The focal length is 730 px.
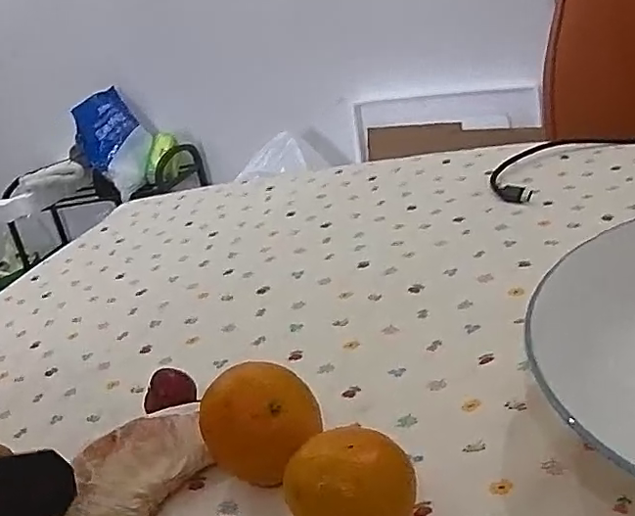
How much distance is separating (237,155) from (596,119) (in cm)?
153.9

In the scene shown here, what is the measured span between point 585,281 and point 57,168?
6.571 ft

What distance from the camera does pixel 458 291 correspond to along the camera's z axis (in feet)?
1.158

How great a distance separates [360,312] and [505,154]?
0.792 feet

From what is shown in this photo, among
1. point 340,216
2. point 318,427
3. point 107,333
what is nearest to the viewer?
point 318,427

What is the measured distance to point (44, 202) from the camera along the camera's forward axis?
6.844 feet

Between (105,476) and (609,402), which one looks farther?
(105,476)

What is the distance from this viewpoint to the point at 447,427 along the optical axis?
0.846 ft

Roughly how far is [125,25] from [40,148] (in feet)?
1.802

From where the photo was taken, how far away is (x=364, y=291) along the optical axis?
378 mm

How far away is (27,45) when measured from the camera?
211.7 cm

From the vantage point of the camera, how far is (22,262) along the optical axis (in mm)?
2226

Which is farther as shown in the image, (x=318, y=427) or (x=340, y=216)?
(x=340, y=216)

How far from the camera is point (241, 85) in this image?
1943 millimetres

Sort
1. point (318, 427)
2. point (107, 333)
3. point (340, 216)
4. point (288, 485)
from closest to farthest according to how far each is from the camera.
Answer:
point (288, 485) → point (318, 427) → point (107, 333) → point (340, 216)

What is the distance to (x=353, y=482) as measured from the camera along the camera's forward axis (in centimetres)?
20.2

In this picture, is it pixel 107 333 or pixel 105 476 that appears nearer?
pixel 105 476

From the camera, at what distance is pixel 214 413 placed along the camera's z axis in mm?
246

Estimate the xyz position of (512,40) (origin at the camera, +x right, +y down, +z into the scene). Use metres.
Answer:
(0.453, -0.528, 1.653)

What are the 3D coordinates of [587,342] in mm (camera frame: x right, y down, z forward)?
(96, 29, 248)

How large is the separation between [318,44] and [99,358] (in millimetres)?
1568

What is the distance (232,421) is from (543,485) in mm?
105

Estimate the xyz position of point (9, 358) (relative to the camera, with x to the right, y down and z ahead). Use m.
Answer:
(-0.186, 0.056, 0.411)
